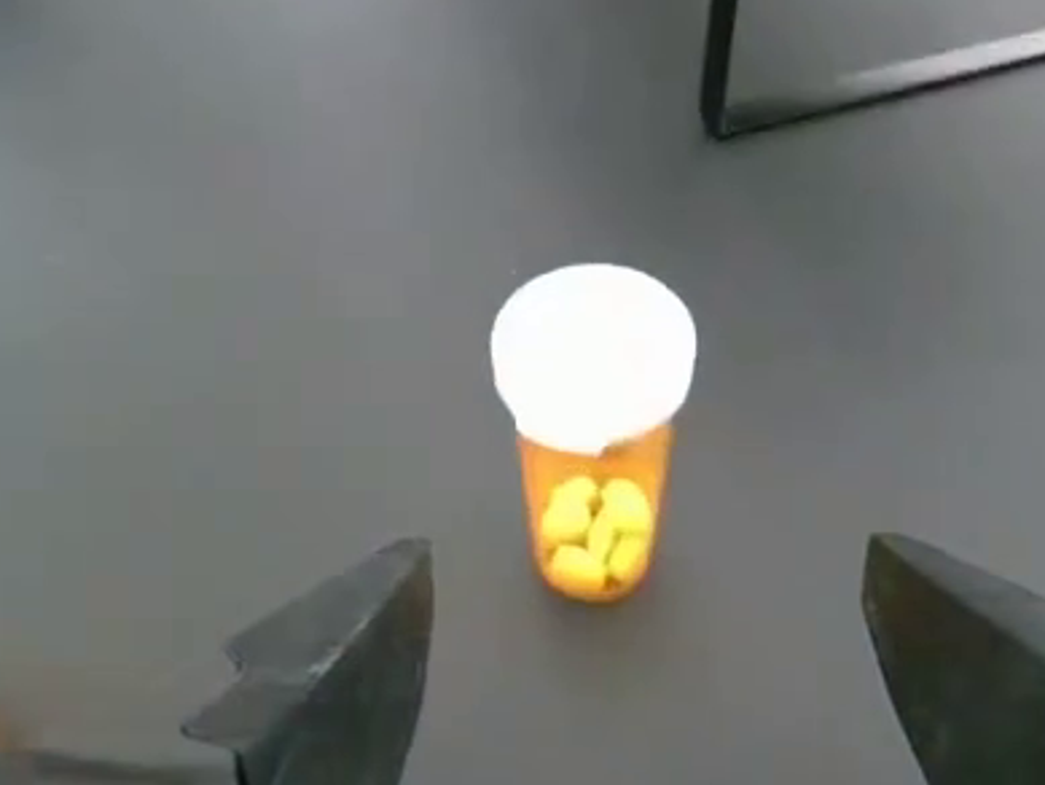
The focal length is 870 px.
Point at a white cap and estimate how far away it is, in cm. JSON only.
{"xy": [592, 323], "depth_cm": 12.1}
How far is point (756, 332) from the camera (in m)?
0.20
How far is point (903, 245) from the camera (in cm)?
21.6
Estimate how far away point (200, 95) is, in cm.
25.9
